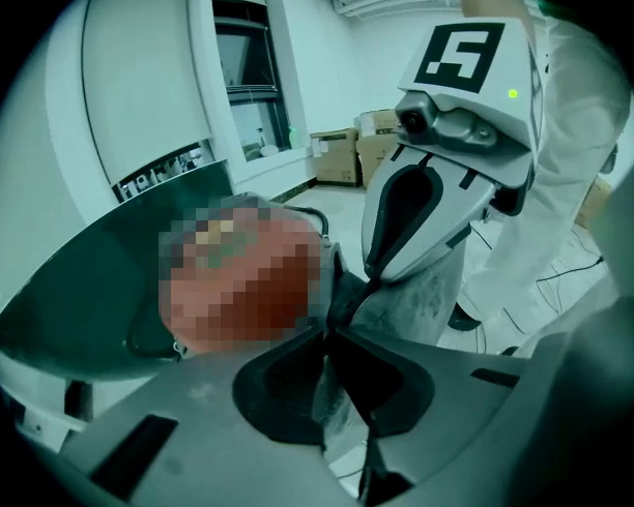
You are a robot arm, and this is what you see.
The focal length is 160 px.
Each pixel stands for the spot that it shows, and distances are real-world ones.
**Distance, pixel (343,218) to pixel (463,209)?**
approx. 38.0 inches

**What distance is there between pixel (381,118) and pixel (283,130)?**
approx. 43.4 inches

**Estimate the camera's range to pixel (343,218).**
approx. 39.5 inches

**Which one is less deep in the scene, pixel (384,163) or pixel (325,160)?**
pixel (384,163)

